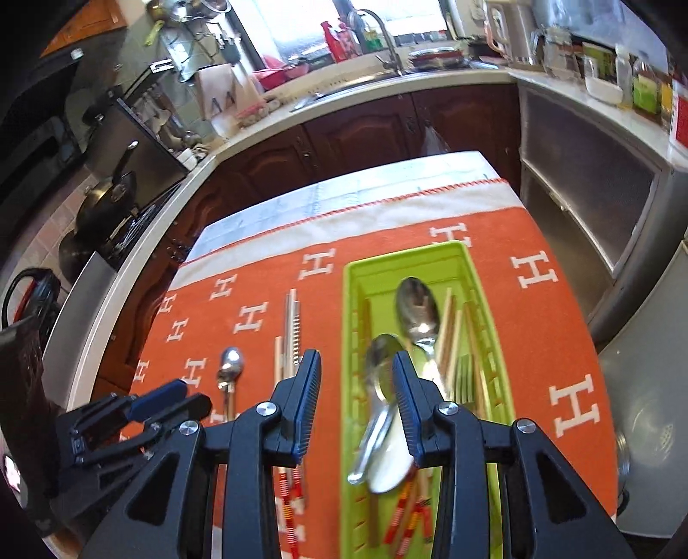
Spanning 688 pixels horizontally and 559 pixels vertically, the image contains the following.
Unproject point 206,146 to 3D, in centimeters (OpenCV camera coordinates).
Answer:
(-64.2, -63.7, 86.6)

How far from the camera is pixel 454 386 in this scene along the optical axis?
201mm

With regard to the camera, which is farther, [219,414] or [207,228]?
[207,228]

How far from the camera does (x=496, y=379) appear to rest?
163mm

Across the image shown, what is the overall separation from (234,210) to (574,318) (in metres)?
1.040

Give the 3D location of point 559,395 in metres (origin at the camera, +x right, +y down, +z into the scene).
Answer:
(0.175, 0.087, 0.163)

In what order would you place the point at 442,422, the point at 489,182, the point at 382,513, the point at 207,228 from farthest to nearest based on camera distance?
the point at 207,228 > the point at 489,182 > the point at 382,513 > the point at 442,422

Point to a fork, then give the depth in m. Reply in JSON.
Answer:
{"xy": [462, 379], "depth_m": 0.203}

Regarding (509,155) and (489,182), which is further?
(509,155)

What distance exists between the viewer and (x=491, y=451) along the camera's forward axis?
0.064 meters

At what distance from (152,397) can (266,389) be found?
0.131m

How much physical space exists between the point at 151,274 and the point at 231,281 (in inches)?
12.95

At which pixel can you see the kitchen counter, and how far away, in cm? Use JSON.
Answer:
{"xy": [388, 85], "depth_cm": 61.9}

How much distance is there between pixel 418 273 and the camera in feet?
0.867

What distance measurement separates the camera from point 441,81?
592 mm

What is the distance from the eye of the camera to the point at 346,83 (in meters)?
0.973

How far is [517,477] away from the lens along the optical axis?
1.95 inches

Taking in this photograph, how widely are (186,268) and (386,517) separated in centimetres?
56.7

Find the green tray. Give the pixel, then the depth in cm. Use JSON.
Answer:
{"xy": [477, 295], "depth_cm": 20.2}

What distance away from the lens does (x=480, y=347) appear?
20.2 centimetres
